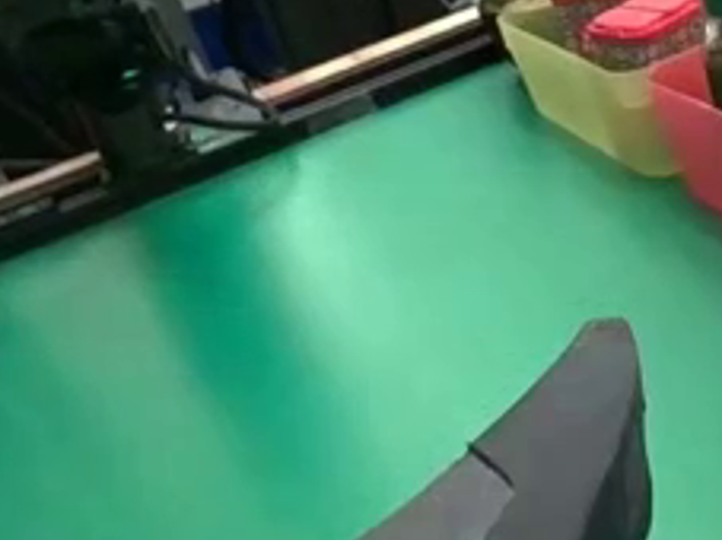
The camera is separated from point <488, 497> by 69 mm.
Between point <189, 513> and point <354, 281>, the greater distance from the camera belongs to point <354, 281>.
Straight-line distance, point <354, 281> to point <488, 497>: 499 mm.
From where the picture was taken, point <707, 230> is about 483 mm away.
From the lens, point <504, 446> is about 76 mm away.
